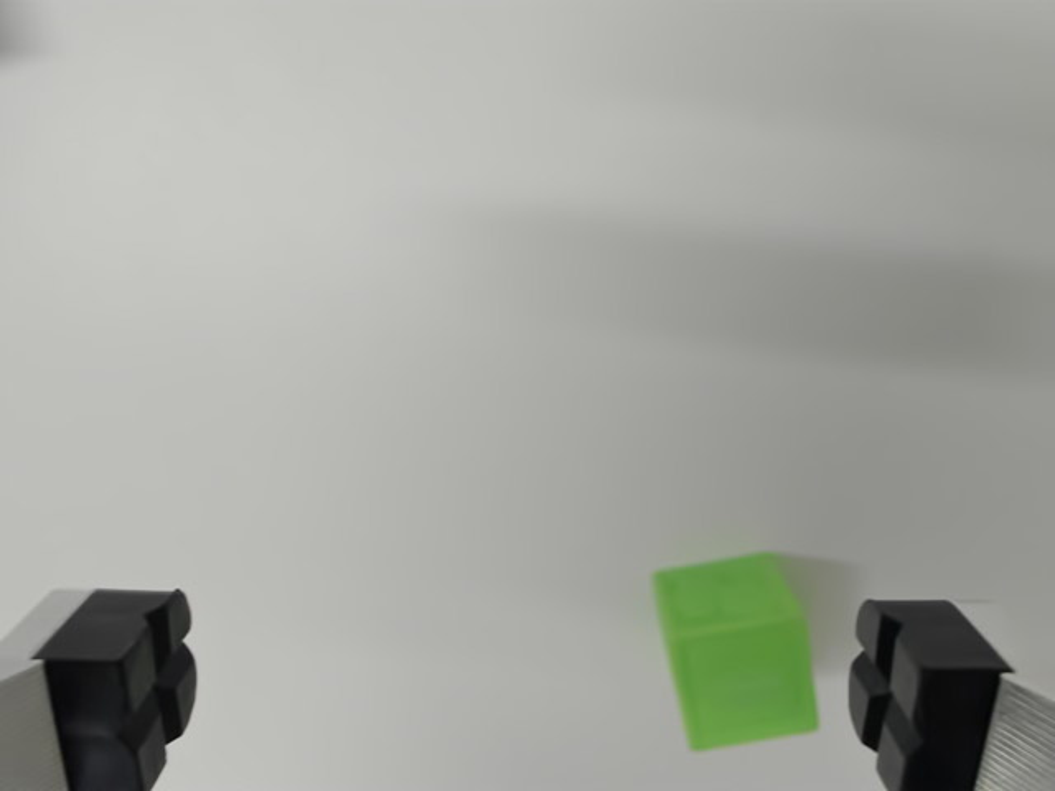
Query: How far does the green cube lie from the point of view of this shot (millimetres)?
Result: 319 millimetres
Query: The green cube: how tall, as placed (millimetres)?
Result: 57 millimetres
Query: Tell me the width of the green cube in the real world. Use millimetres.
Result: 53 millimetres
